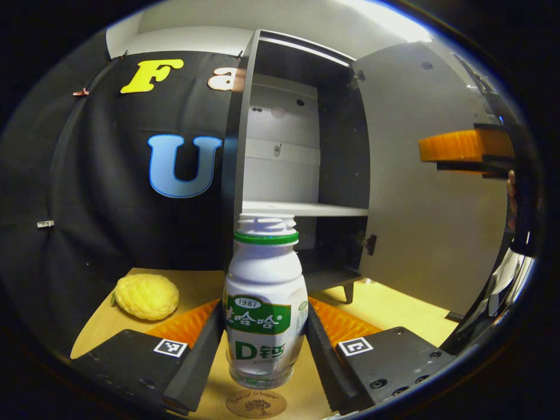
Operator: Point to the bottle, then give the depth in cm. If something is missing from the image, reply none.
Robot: (266, 303), 9.0 cm
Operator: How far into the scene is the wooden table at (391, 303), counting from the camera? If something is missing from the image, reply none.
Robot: around 48.8 cm
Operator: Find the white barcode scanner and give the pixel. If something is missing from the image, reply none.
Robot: none
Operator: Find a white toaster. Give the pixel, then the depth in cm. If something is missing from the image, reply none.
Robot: none
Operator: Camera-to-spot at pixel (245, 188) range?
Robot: around 62.4 cm
